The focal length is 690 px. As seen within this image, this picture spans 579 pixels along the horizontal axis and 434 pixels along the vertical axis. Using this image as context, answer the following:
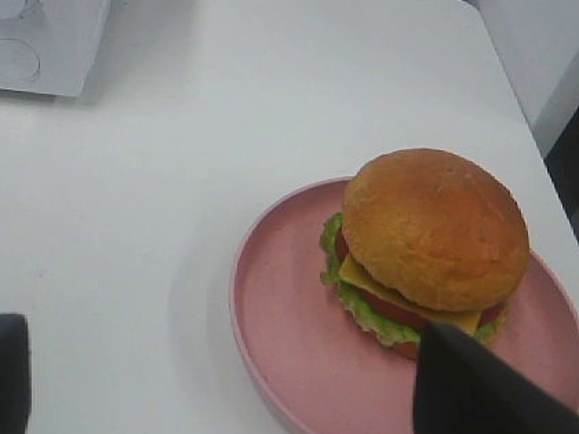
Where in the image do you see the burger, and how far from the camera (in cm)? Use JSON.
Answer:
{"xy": [433, 233], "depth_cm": 35.5}

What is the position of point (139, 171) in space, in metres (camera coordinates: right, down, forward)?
(-0.104, -0.031, 0.471)

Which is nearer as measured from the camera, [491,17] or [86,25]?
[86,25]

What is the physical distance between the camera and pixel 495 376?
0.106m

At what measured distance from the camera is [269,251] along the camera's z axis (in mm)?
416

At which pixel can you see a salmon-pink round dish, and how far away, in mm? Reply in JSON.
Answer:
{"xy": [302, 364], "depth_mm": 384}

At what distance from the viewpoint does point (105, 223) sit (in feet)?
1.437

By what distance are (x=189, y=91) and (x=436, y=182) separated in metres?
0.241

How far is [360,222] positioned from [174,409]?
5.48 inches

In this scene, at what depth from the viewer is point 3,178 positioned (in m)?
0.451

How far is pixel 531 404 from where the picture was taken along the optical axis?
9.7 centimetres

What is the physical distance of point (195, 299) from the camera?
0.410 m

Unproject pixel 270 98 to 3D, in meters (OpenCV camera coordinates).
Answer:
(-0.015, -0.093, 0.539)

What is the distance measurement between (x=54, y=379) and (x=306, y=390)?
0.443 ft

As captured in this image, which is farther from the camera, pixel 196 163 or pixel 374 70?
pixel 374 70

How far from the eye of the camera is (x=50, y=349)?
377 mm

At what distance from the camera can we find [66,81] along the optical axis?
48.1 centimetres

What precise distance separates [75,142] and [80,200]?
0.186 ft

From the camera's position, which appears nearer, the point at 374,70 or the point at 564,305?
the point at 564,305
